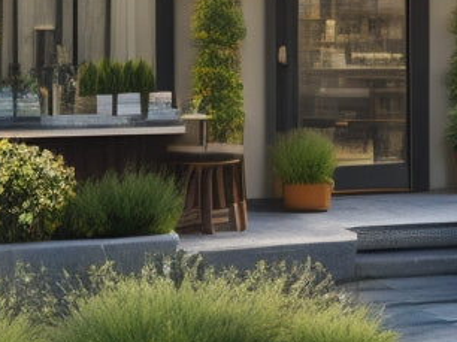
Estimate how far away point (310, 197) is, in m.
11.586
